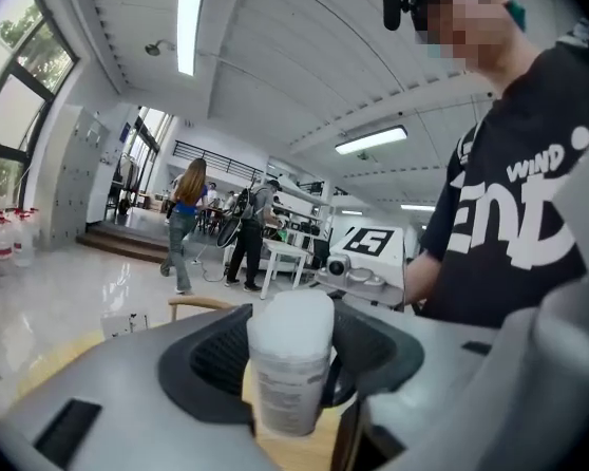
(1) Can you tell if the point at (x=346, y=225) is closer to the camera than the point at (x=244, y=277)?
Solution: No.
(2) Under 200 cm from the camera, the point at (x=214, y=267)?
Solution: No.
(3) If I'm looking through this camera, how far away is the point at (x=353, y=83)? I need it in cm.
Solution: 137 cm.
